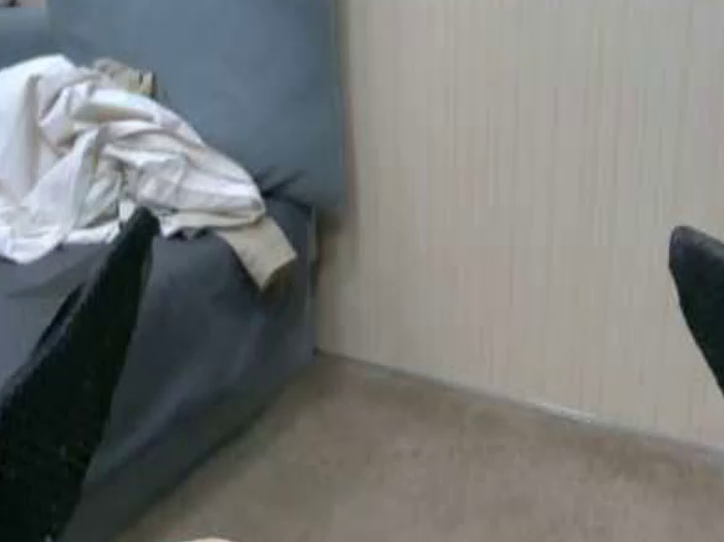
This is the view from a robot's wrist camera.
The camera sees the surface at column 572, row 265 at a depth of 39.2 inches.
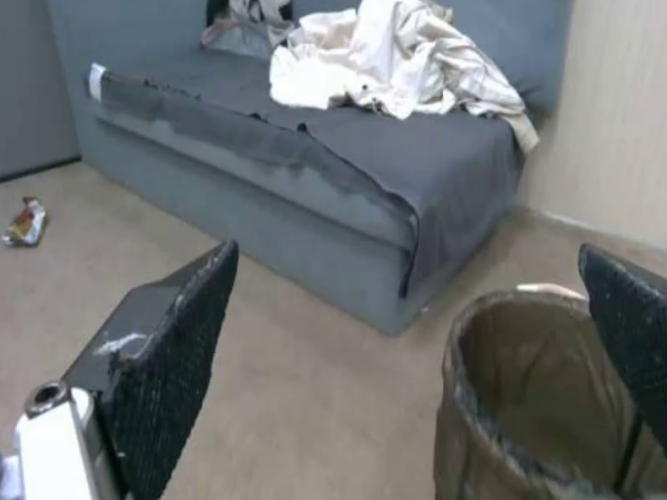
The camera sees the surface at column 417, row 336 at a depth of 34.2 inches.
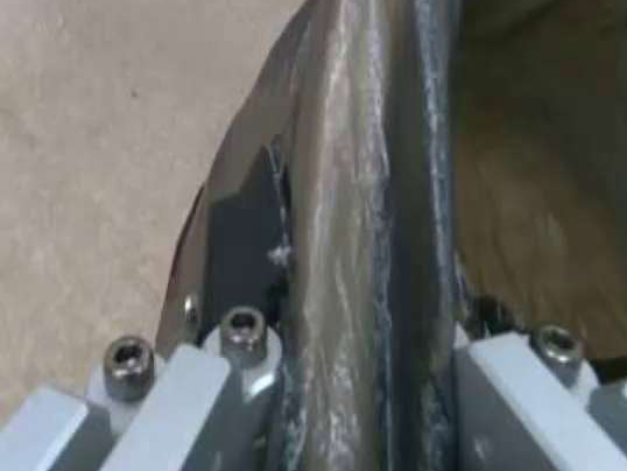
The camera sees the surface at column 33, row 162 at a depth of 15.8 inches.
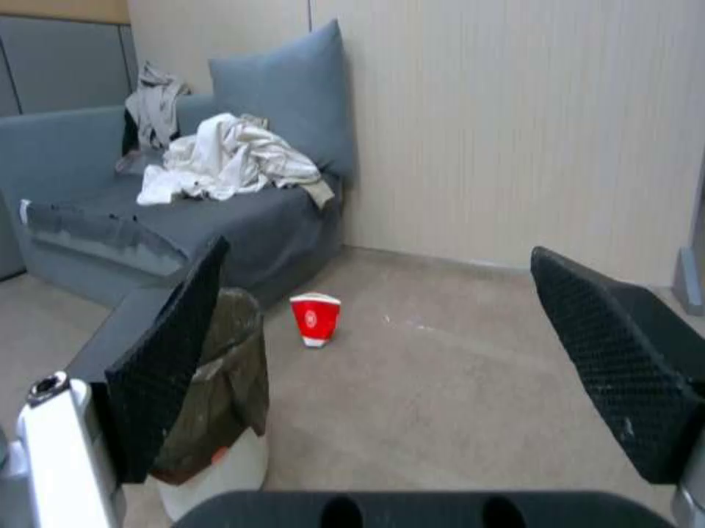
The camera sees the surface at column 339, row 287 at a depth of 52.4 inches.
